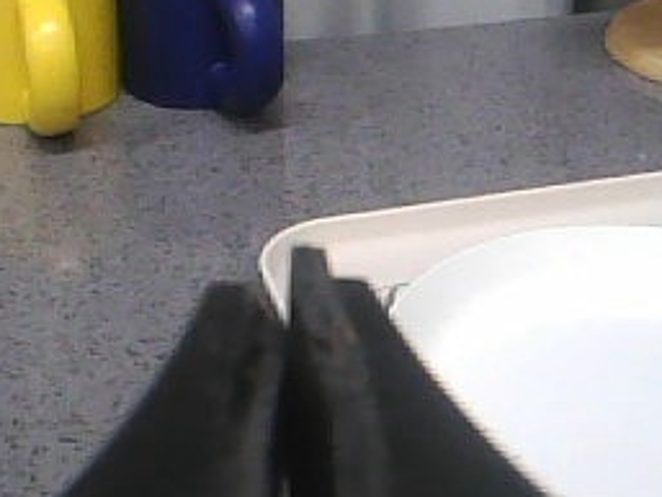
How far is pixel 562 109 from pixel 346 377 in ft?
1.834

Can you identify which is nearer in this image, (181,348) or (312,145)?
(181,348)

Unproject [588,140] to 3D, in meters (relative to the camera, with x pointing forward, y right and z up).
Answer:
(0.609, 0.123, 0.052)

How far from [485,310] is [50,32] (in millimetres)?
244

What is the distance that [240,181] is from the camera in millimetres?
568

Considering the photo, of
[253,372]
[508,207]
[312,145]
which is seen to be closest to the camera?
[253,372]

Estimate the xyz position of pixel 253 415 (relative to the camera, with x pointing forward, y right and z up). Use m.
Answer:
(0.095, -0.006, -0.012)

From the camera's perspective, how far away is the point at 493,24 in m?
0.753

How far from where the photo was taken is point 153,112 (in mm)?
637

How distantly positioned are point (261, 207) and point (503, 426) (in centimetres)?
17.6

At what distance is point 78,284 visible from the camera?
49.0cm

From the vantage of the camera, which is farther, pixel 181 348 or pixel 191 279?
pixel 191 279

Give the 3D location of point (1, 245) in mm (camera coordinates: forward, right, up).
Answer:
(518, -135, 1)

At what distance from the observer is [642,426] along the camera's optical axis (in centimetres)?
41.4

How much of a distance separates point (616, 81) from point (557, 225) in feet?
0.583

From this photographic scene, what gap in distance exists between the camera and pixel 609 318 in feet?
1.534

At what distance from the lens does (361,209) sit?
54.7cm

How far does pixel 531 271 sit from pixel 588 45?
284mm

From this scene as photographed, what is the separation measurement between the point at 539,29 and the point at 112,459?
0.691m

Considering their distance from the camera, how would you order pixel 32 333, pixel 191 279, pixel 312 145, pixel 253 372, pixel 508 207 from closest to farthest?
1. pixel 253 372
2. pixel 32 333
3. pixel 191 279
4. pixel 508 207
5. pixel 312 145

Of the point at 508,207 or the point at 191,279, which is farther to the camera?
the point at 508,207

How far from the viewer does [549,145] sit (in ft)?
1.978

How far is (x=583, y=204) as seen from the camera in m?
0.537
